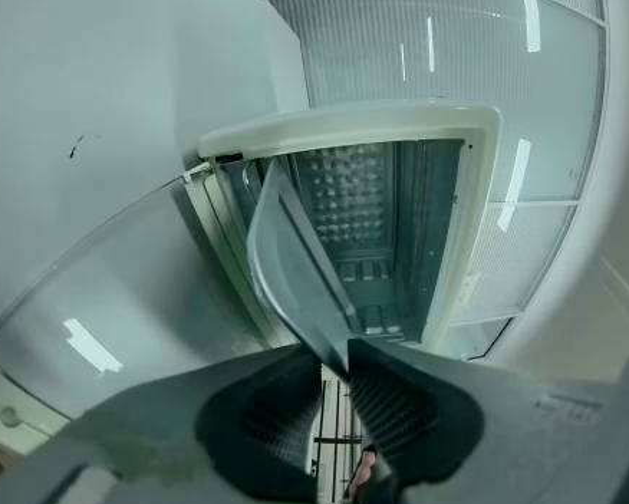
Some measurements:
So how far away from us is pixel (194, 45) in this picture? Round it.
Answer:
15 cm
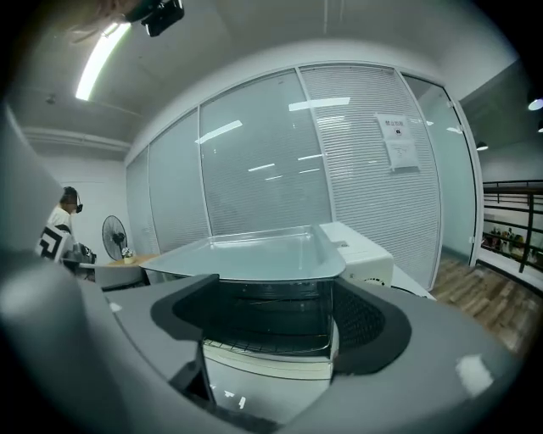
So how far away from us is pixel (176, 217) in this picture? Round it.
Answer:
124 cm
